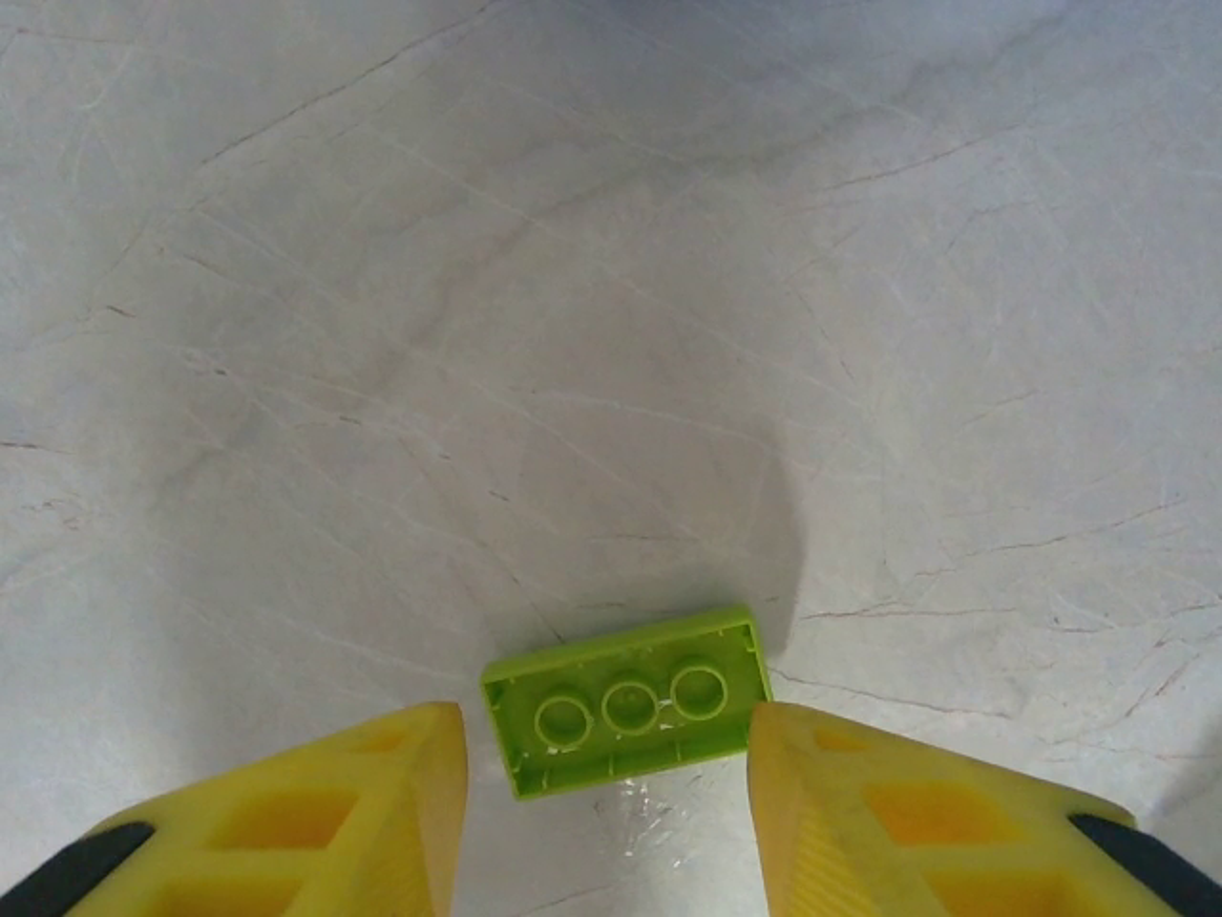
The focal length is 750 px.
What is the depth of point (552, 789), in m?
0.173
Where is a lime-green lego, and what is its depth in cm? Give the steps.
Position in the image: (652, 698)
Edges: (496, 734), (766, 672)
Size in pixels = sqrt((766 - 496)^2 + (734 - 672)^2) = 277 px
True size: about 6.4 cm
Distance = focal length * true size / size in pixels = 750 * 6.4 / 277 = 17.3 cm
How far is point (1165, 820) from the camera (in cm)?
18.1
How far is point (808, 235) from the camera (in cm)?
16.4
